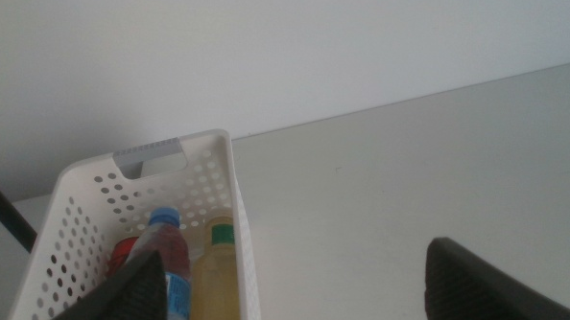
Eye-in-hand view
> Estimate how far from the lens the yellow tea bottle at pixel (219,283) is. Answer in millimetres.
~407mm
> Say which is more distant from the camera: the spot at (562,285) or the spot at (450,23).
the spot at (450,23)
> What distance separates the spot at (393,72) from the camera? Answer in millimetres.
~632mm
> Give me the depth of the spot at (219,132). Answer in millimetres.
~449mm
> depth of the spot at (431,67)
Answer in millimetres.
~634mm
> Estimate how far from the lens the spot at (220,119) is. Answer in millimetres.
~650mm
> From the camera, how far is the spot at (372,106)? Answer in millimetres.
~668mm
